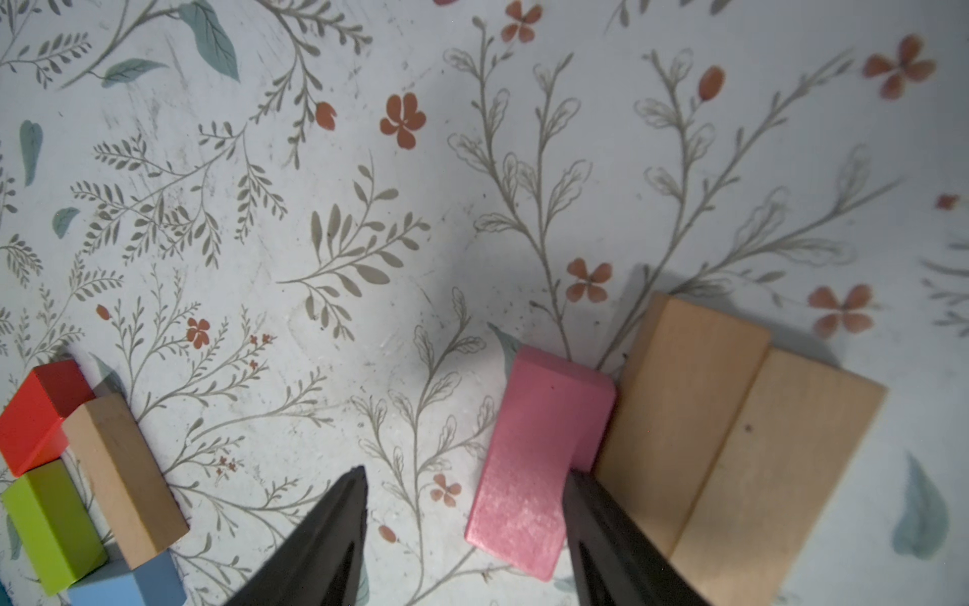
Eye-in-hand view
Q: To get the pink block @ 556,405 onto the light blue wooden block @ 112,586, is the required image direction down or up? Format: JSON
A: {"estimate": "down"}
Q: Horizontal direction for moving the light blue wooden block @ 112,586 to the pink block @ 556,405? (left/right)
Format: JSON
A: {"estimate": "right"}
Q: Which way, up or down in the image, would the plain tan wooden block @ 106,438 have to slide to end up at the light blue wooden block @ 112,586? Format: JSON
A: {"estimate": "down"}
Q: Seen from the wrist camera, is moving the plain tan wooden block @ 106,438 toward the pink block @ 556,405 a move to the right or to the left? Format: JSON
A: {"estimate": "right"}
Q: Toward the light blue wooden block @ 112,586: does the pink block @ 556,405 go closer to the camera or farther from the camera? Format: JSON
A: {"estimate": "farther"}
